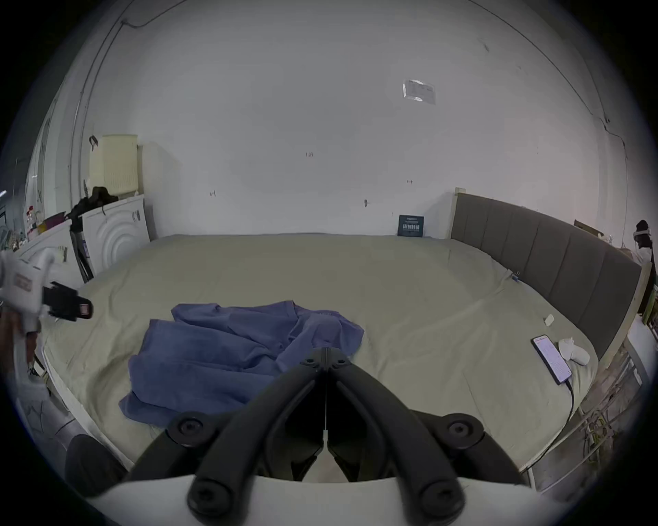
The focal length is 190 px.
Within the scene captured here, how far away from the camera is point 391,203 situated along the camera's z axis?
1135 millimetres

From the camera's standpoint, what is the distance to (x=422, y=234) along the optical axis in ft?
3.968

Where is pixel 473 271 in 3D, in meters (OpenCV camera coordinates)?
(0.567, 0.033, 0.628)

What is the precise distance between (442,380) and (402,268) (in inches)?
18.25

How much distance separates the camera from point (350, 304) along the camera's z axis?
487 mm

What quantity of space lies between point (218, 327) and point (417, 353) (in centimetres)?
40.6

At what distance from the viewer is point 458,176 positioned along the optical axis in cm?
104.6

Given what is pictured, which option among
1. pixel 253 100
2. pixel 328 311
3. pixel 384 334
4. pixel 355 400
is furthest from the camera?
pixel 253 100

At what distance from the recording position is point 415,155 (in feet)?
3.313

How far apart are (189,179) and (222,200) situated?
32.3 centimetres

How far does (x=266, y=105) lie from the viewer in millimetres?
874

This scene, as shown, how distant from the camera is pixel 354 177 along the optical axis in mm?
1073

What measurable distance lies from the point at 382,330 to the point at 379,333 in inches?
0.41

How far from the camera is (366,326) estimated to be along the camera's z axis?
413 millimetres

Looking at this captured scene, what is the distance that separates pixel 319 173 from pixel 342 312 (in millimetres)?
885

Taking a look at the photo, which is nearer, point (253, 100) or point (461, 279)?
point (461, 279)

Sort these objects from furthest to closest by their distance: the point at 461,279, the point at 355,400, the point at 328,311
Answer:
the point at 461,279, the point at 328,311, the point at 355,400

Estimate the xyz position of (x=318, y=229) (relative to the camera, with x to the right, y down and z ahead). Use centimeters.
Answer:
(-6.6, -20.9, 119.4)

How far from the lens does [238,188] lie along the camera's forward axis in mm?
1077

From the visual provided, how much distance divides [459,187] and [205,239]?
1674 mm

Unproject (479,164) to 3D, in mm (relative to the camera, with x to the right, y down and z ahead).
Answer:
(1072, -706, 1000)
